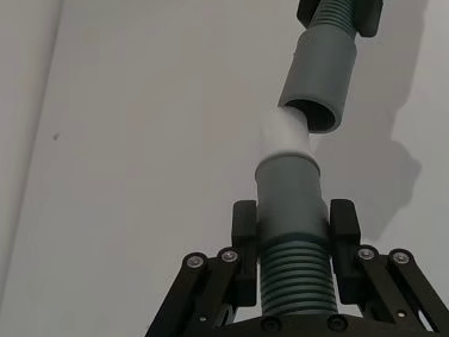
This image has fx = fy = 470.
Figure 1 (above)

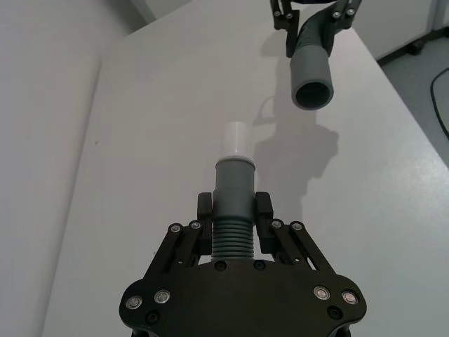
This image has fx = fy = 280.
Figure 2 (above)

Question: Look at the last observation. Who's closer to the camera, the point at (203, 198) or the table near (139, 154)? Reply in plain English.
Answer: The point at (203, 198) is nearer.

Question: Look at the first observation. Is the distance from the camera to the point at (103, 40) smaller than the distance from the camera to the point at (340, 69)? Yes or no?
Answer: No

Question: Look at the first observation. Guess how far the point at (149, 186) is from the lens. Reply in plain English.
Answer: The depth is 0.445 m.

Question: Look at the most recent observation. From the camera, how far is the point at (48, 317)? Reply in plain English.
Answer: I'd estimate 0.361 m.

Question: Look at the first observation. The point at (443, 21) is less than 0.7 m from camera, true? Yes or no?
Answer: Yes

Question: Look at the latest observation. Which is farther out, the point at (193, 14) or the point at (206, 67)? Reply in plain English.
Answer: I think the point at (193, 14).

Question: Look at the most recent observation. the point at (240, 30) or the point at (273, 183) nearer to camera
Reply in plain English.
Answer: That would be the point at (273, 183).

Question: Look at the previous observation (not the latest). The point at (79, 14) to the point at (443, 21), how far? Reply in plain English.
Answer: They're about 0.510 m apart.

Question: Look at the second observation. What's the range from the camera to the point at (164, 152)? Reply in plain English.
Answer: I'd estimate 0.432 m.

